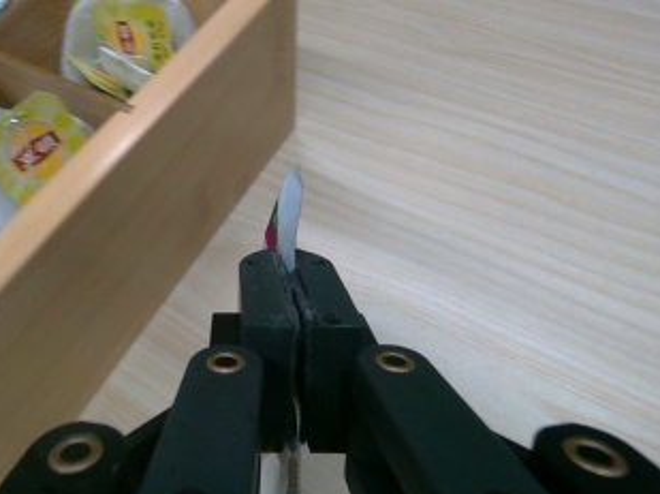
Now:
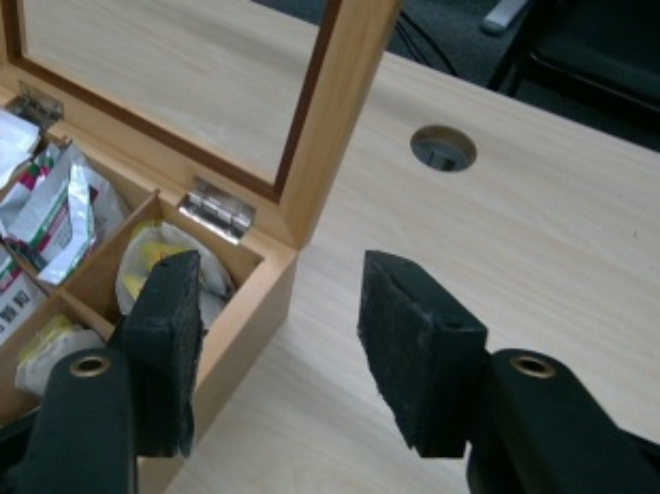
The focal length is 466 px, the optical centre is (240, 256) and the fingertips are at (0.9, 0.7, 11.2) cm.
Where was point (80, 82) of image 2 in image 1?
out of view
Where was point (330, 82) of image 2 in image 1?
out of view
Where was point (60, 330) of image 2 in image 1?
out of view
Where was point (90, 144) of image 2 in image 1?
out of view
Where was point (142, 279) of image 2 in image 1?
[97, 64]
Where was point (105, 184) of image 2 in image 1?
out of view
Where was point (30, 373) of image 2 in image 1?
out of view
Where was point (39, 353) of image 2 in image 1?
out of view
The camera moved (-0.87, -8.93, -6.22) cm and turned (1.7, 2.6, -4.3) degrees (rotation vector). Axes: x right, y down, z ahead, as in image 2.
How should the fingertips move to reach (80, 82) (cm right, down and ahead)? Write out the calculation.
Same point in image 1: out of view, so can't triangulate
Estimated depth ≈ 26.6 cm
Right of the camera = (x - centre x) × depth / focal length = (80 - 240) × 26.6 / 466 = -9.1 cm
Down from the camera = (y - centre y) × depth / focal length = (82 - 256) × 26.6 / 466 = -9.9 cm
From the fingertips = (right, down, depth) - fingertips = (-9.1, -9.9, 26.6) - (0.9, 0.7, 11.2) = (-10.0, -10.6, 15.4) cm
Is that point where the fingertips would close? no
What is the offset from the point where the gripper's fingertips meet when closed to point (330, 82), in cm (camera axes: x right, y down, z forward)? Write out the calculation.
Same point in image 1: out of view, so can't triangulate
Estimated depth ≈ 17.7 cm
Right of the camera = (x - centre x) × depth / focal length = (330 - 240) × 17.7 / 466 = 3.4 cm
Down from the camera = (y - centre y) × depth / focal length = (82 - 256) × 17.7 / 466 = -6.6 cm
From the fingertips = (right, down, depth) - fingertips = (3.4, -6.6, 17.7) - (0.9, 0.7, 11.2) = (2.5, -7.3, 6.5) cm
Is that point where the fingertips would close? no
